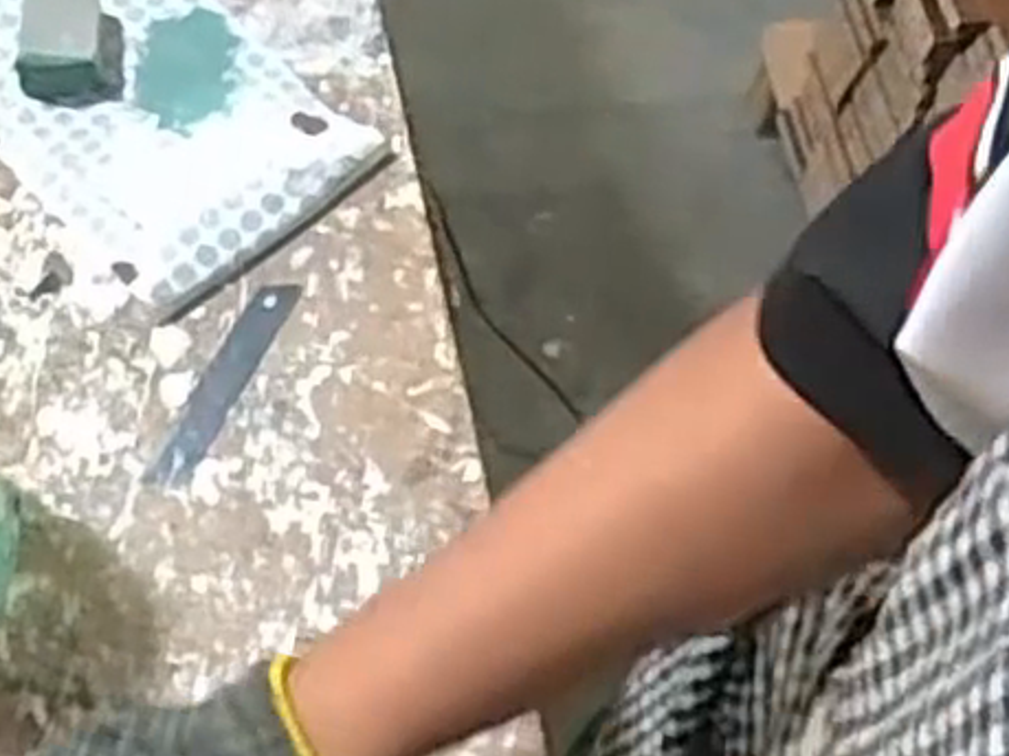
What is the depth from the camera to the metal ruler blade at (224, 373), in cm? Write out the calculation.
Opposite edges: (282, 284), (160, 486)
True size parallel to the image plane ≈ 9.4 cm
Apparent size = √((282 − 160)² + (486 − 284)²) = 236 px
Focal length ≈ 1440 px
Distance = focal length × true size ÷ apparent size = 1440 × 9.4 ÷ 236 = 57.4 cm
